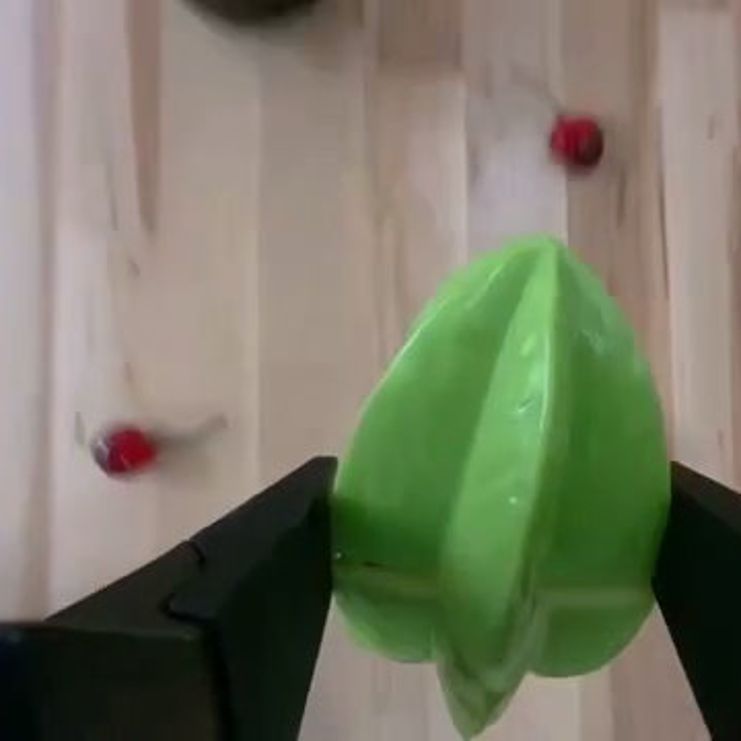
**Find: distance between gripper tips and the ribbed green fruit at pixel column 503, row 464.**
26mm.

